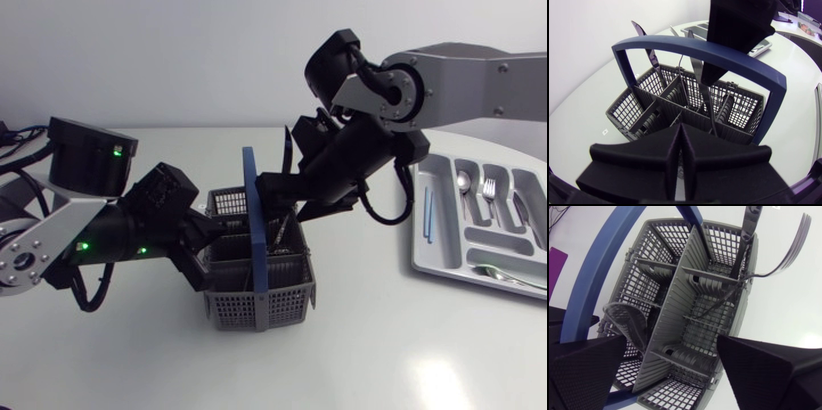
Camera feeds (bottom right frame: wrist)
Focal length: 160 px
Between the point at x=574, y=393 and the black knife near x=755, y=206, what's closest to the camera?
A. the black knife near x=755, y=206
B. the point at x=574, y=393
B.
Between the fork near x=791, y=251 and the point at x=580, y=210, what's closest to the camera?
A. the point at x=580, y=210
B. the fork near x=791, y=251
B.
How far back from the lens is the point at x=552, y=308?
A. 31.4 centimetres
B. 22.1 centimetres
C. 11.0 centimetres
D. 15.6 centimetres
C.
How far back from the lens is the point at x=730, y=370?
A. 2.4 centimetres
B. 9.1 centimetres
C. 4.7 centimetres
B.
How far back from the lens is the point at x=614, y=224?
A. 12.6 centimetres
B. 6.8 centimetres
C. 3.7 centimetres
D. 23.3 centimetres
B.
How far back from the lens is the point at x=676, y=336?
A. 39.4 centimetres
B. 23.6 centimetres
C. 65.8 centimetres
B.
